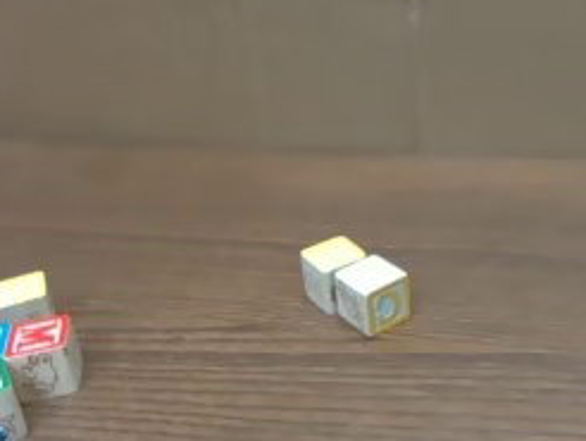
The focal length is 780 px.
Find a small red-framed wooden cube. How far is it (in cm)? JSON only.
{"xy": [44, 358], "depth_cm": 39.0}
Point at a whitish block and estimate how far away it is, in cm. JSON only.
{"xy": [372, 282], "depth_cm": 42.2}
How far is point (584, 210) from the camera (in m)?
0.540
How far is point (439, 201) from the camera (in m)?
0.570
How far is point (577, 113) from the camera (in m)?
0.612
